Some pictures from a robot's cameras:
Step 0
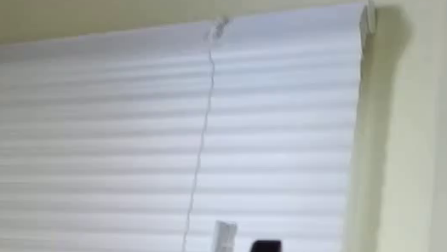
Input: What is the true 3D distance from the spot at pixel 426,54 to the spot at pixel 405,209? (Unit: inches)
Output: approx. 6 in
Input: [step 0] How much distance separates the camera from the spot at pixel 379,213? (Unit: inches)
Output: approx. 21 in
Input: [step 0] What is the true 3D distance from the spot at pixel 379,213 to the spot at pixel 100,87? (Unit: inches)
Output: approx. 15 in
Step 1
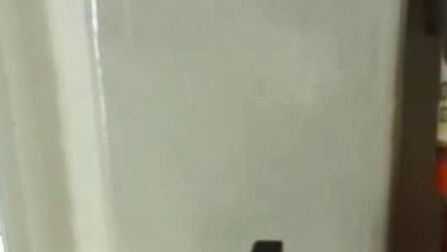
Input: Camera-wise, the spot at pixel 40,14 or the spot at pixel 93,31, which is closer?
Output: the spot at pixel 93,31
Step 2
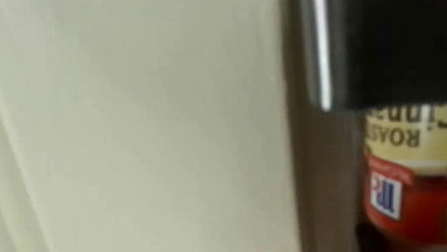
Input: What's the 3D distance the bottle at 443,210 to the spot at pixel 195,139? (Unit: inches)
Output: approx. 3 in
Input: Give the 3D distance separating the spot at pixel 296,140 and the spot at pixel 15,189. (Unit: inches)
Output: approx. 9 in
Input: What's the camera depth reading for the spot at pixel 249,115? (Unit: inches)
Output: approx. 7 in
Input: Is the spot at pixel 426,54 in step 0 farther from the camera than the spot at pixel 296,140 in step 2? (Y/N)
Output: Y
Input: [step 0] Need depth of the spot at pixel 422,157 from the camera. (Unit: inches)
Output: approx. 21 in
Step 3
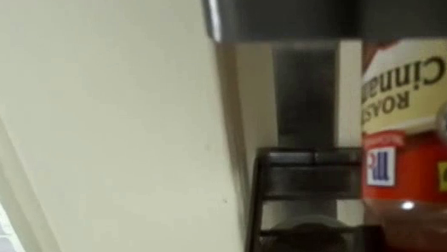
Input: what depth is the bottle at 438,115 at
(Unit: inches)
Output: approx. 6 in
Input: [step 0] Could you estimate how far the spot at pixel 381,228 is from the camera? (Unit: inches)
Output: approx. 21 in
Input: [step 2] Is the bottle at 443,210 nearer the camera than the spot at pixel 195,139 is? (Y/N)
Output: Y
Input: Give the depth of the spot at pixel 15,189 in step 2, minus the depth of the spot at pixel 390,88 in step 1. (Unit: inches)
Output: 8 in
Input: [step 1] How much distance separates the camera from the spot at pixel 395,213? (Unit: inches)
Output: approx. 7 in
